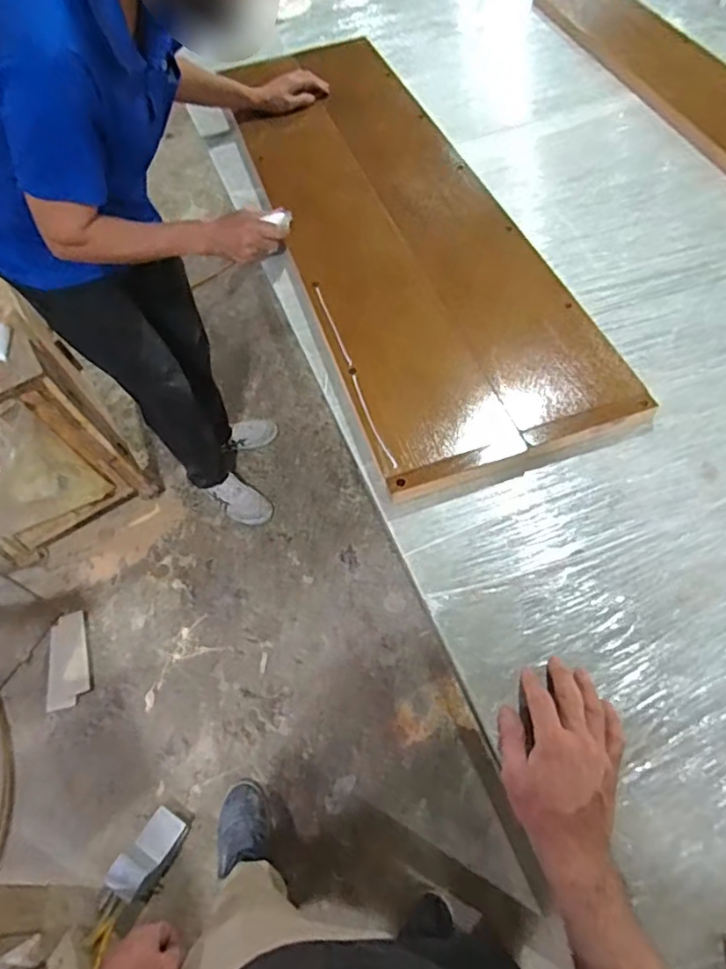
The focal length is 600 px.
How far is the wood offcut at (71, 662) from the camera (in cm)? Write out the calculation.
Edges: (73, 612), (68, 709)
Actual size: about 24.6 cm
Size in the image = sqrt((73 - 68)^2 + (709 - 612)^2) = 97 px
Depth = focal length * actual size / size in the image = 600 * 24.6 / 97 = 152.2 cm
